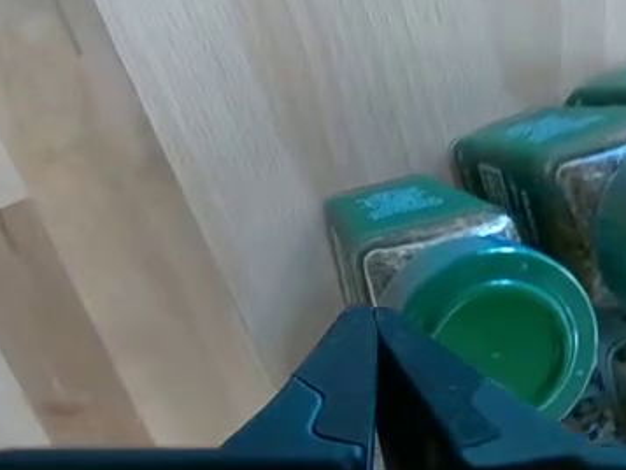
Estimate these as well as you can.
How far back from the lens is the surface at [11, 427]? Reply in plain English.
27.0 cm or so.
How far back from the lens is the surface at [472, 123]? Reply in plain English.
21.0 cm or so.
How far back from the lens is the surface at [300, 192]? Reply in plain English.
21.0 cm or so.
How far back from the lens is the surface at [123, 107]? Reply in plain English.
24.2 cm or so.
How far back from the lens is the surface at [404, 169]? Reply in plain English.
21.1 cm or so.
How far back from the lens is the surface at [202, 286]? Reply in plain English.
26.3 cm or so.
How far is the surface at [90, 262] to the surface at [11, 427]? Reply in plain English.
They're about 9.2 cm apart.
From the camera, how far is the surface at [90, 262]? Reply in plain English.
About 25.6 cm from the camera.
